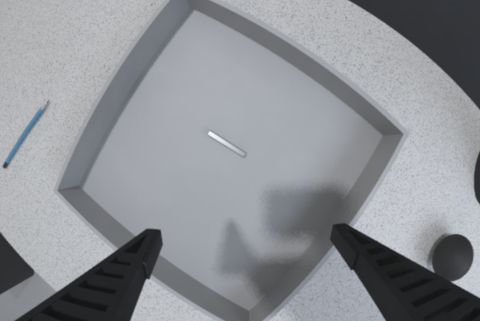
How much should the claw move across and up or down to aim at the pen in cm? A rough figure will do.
Approximately 27 cm to the left and 3 cm up.

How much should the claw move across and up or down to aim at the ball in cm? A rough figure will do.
Approximately 23 cm to the right and 9 cm down.

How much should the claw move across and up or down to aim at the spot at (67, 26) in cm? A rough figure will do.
Approximately 21 cm to the left and 16 cm up.

